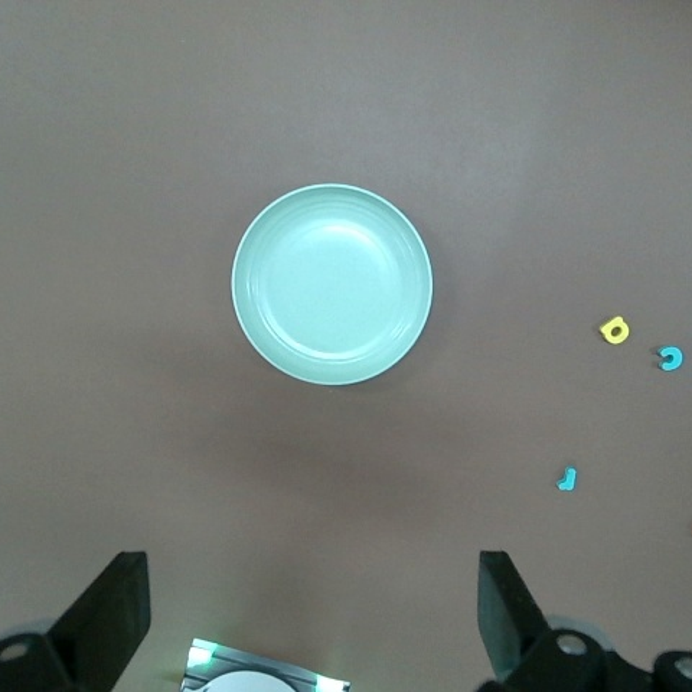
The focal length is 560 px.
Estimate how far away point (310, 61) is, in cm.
53.4
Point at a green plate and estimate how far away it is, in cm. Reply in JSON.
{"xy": [332, 280], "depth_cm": 56.8}
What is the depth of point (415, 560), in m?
0.64
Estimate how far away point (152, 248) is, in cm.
57.4
